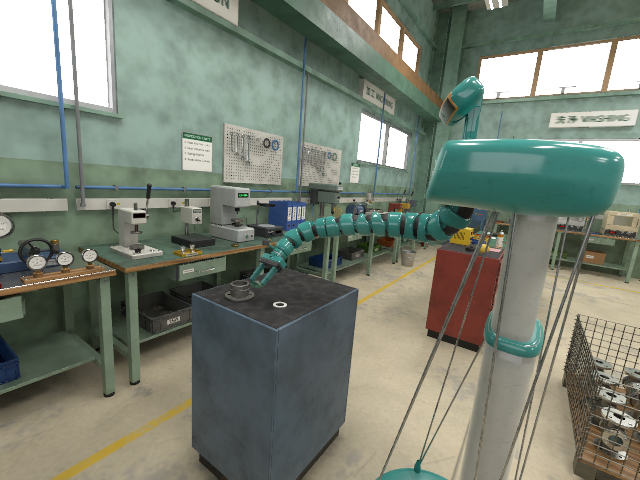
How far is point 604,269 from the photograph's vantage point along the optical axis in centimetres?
627.4

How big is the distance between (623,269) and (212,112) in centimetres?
731.4

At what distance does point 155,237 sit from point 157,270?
0.502 metres

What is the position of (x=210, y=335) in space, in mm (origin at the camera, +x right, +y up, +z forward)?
(-463, -403, 1324)

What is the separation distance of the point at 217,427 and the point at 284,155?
3060 millimetres

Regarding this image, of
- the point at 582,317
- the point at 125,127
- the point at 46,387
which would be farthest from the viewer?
the point at 582,317

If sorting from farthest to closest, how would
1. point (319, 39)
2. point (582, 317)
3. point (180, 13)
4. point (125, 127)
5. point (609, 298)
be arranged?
point (609, 298), point (582, 317), point (319, 39), point (180, 13), point (125, 127)

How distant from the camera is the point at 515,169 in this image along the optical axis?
61.7 cm

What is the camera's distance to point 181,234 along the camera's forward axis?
102.78 inches

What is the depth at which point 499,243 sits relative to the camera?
3.441 meters

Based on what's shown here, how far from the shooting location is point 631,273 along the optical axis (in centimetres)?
556.2

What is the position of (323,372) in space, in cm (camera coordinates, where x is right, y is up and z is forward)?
(1.6, -60.8, 143.8)

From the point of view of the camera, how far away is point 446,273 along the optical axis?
9.284 feet

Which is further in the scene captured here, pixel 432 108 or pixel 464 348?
pixel 432 108

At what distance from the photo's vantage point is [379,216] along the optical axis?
127.6cm

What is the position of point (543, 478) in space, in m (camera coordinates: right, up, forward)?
(1.130, -1.206, 1.585)

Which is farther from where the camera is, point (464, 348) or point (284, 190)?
point (284, 190)

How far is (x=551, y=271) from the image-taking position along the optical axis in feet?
19.917

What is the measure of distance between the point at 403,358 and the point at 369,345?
308 mm

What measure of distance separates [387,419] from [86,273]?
1.908m

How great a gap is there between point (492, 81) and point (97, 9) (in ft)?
24.895

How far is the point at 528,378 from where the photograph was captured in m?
0.810

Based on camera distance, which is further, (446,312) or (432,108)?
(432,108)
